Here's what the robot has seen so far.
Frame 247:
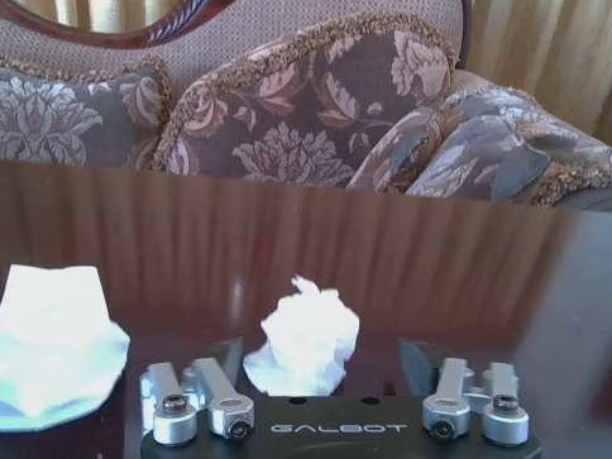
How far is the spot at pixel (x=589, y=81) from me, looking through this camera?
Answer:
7.0 ft.
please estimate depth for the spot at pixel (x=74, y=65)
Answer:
4.4 ft.
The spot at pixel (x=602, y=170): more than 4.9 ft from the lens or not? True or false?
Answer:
False.
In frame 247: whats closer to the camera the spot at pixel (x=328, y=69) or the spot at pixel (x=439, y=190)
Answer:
The spot at pixel (x=439, y=190).
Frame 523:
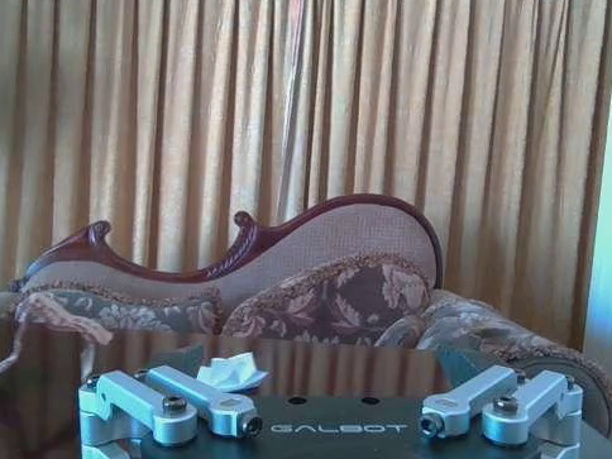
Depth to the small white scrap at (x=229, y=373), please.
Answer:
1.8 ft.
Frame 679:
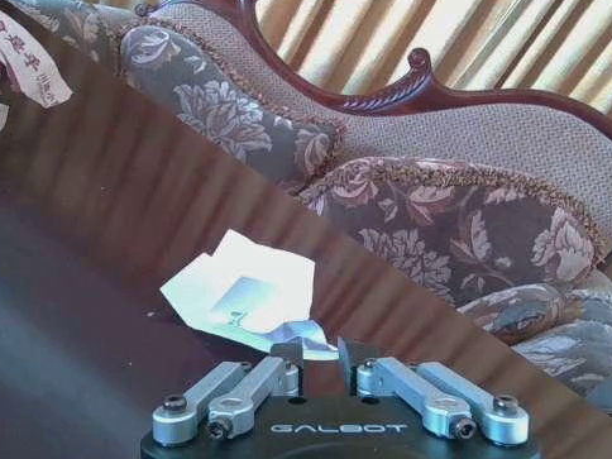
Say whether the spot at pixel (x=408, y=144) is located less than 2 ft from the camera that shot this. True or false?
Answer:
False.
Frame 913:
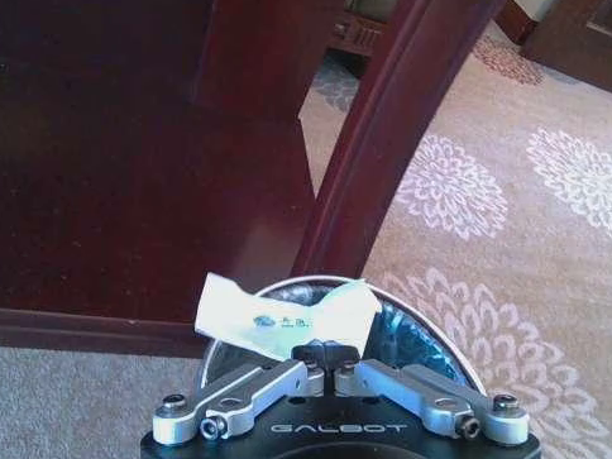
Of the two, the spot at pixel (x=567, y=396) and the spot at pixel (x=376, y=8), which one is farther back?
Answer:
The spot at pixel (x=376, y=8).
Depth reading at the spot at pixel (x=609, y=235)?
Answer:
3.7 ft.
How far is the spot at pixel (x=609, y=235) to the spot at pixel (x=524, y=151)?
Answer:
0.9 ft.
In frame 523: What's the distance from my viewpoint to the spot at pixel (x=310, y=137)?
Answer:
8.2 ft.
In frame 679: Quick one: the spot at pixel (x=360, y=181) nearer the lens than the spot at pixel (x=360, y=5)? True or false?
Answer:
True.
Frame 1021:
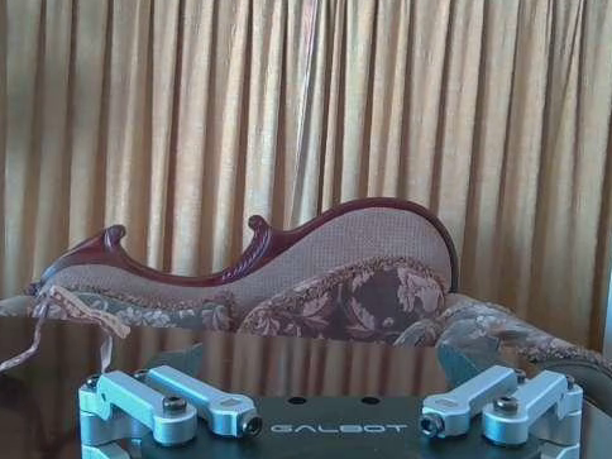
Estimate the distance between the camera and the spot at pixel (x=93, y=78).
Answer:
8.0 ft.
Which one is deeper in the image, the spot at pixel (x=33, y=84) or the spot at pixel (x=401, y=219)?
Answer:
The spot at pixel (x=33, y=84).
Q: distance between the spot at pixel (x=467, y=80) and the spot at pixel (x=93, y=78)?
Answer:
6.1 ft.
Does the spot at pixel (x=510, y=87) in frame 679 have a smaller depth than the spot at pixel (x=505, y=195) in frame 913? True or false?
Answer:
False.
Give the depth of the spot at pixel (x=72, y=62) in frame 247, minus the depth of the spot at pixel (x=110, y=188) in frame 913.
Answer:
2.3 ft.
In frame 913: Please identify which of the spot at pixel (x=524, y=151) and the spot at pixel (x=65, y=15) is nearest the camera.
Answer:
The spot at pixel (x=65, y=15).
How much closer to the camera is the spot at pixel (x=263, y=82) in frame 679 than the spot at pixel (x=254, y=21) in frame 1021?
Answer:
3.0 ft.
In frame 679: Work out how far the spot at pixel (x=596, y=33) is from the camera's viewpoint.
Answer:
5.9 ft.
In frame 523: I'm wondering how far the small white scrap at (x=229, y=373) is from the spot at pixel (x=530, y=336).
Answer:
3.1 ft.
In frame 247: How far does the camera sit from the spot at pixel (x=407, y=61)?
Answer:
4.0 ft.
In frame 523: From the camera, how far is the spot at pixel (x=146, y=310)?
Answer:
5.6 ft.
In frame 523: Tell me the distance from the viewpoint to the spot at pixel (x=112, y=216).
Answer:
8.0 ft.
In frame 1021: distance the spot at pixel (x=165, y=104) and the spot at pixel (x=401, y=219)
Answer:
4.3 ft.
